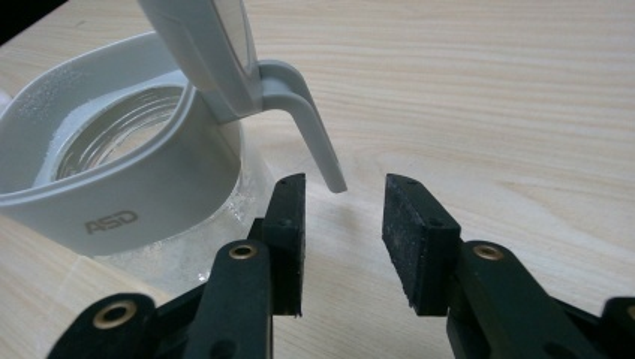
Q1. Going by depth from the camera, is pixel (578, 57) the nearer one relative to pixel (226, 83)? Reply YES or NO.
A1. NO

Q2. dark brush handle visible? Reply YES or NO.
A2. NO

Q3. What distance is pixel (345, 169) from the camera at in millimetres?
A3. 200

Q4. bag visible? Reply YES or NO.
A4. NO

